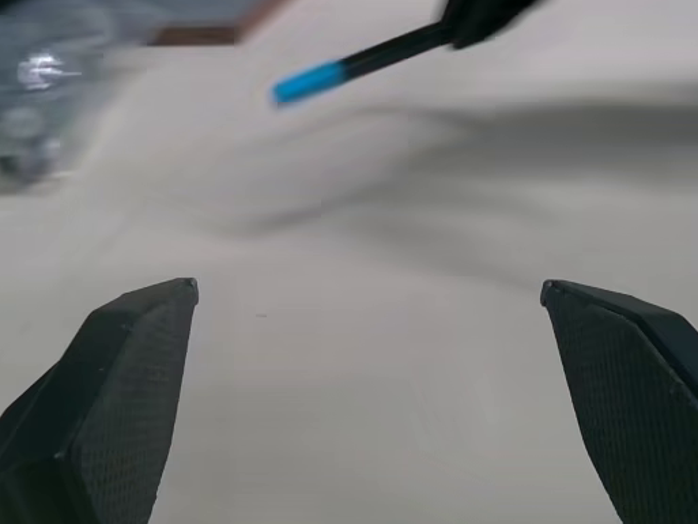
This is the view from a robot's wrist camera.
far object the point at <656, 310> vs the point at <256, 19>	The point at <256, 19>.
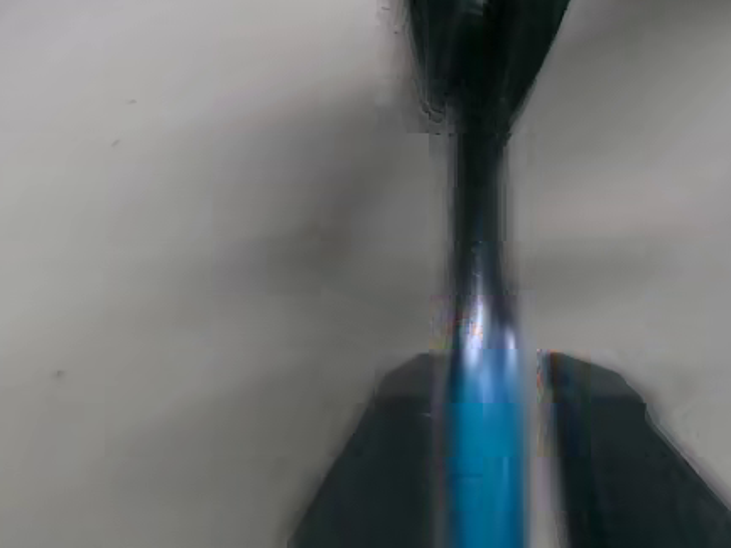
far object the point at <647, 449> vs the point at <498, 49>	The point at <498, 49>.
